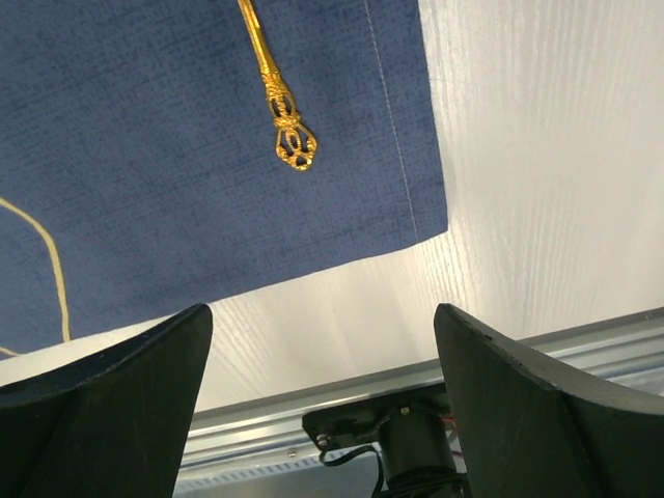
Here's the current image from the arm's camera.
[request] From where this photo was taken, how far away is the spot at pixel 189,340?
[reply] Approx. 12.3 cm.
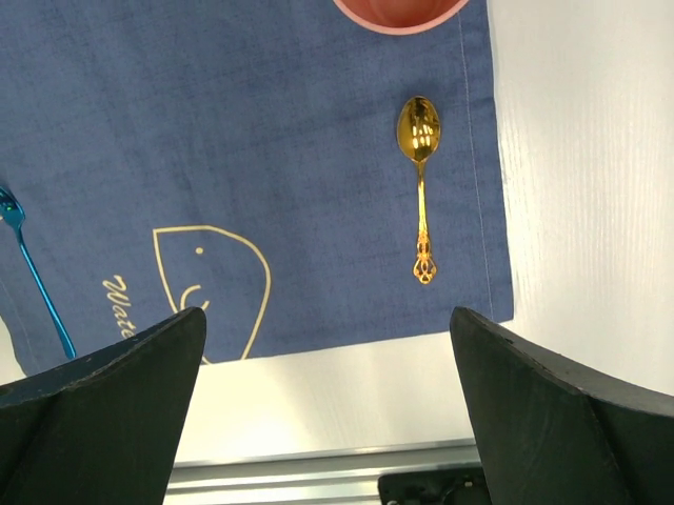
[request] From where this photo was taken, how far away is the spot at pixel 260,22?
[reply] Approx. 33.0 cm.
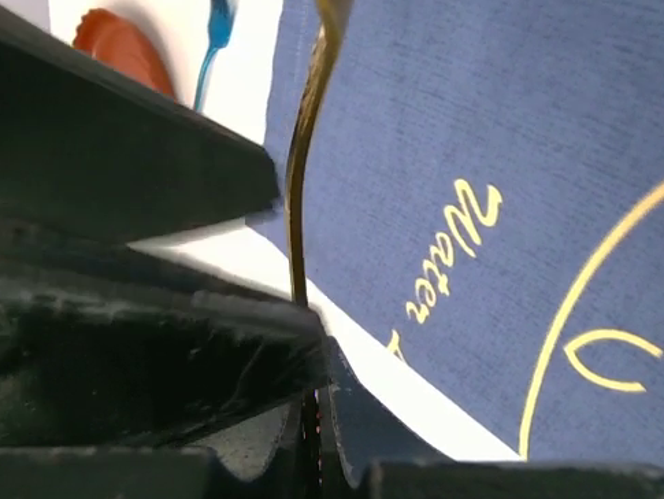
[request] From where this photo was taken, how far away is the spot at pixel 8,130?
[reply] Approx. 8.5 cm.
